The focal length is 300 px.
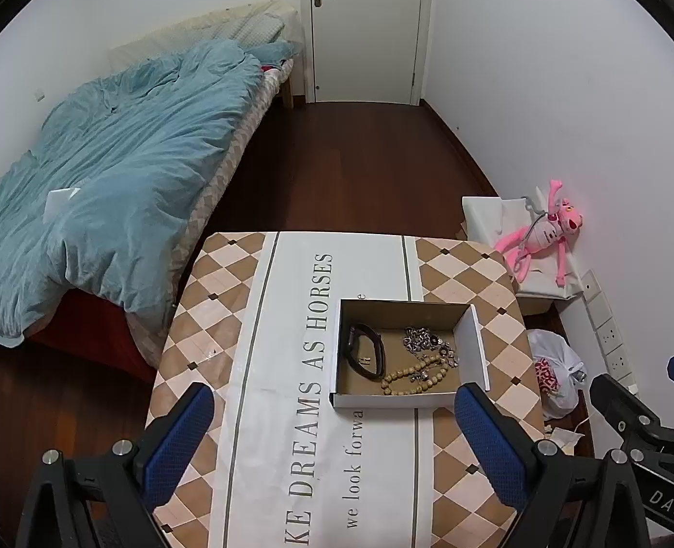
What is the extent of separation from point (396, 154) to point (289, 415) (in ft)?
5.197

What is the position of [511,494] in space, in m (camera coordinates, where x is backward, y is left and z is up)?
(-0.057, -0.052, -0.062)

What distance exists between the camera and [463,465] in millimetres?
290

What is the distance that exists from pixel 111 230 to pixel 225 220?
34.59 inches

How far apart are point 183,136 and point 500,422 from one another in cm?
76.4

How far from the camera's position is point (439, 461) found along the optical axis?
296mm

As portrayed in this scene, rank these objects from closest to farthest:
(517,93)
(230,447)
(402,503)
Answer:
(402,503) → (230,447) → (517,93)

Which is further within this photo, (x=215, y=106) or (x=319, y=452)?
(x=215, y=106)

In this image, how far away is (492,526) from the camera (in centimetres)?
23.1

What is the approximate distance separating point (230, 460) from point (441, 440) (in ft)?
0.871

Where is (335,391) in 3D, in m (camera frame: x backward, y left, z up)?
(-0.290, 0.001, -0.121)

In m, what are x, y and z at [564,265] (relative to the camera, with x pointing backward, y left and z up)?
(-0.757, -0.736, 0.044)

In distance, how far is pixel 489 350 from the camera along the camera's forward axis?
390mm

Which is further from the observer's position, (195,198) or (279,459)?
(195,198)

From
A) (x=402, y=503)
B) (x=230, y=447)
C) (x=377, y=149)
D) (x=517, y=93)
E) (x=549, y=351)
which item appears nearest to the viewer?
(x=402, y=503)

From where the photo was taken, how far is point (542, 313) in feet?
2.919

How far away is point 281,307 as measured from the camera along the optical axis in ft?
1.432

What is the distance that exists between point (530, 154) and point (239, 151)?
3.521 ft

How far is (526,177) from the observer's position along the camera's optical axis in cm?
98.8

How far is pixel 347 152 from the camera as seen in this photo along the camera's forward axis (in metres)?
1.587

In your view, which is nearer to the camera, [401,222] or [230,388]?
[230,388]

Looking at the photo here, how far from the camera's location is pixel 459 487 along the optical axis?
27.2 centimetres

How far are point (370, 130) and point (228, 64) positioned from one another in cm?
101.6
